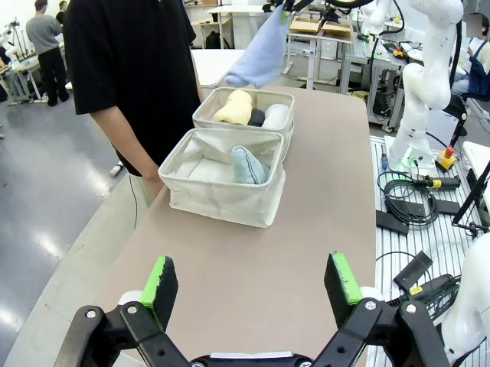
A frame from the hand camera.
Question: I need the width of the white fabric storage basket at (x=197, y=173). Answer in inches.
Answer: ~12.7 inches

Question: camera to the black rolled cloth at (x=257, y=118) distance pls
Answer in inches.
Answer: ~34.1 inches

